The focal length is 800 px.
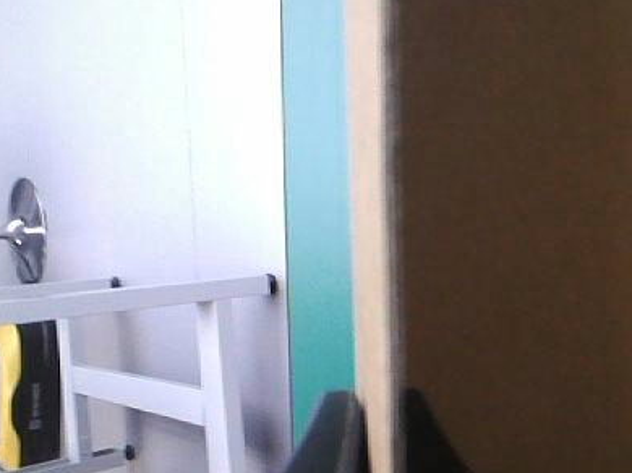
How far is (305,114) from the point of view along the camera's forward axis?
480 mm

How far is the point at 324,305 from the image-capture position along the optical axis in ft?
1.54

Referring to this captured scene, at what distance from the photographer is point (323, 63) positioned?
1.518 feet

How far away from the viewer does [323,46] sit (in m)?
0.46

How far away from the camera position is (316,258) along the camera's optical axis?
1.560 feet

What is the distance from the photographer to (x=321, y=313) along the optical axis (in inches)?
18.62

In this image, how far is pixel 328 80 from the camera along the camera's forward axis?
1.505 feet

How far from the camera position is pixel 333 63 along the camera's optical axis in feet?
1.49

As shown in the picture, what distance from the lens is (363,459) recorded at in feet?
0.32

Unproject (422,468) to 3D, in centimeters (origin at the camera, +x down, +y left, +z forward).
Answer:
(2.7, -1.2, 9.1)
